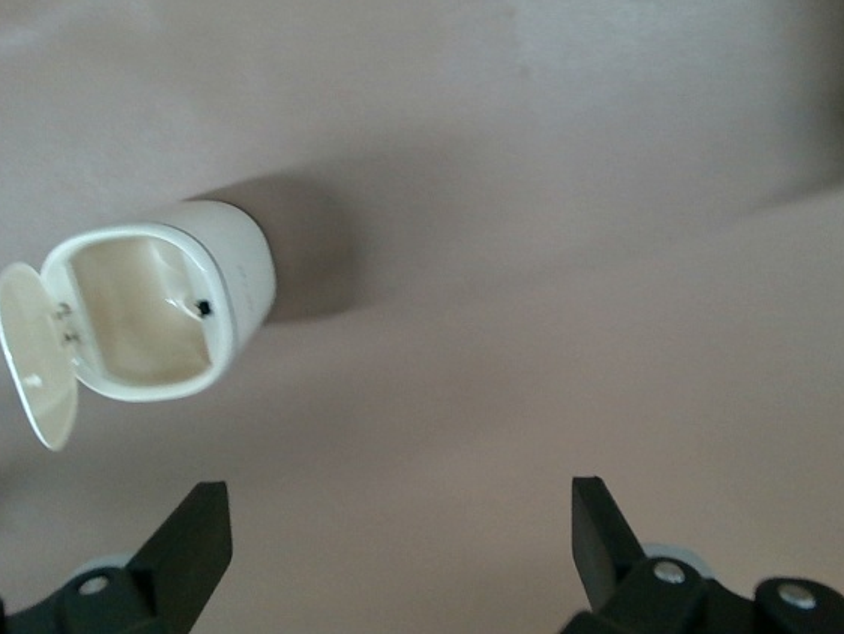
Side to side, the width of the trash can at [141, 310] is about 0.128 m.
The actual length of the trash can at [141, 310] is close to 0.205 m.
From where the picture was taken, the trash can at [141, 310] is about 0.491 m away.
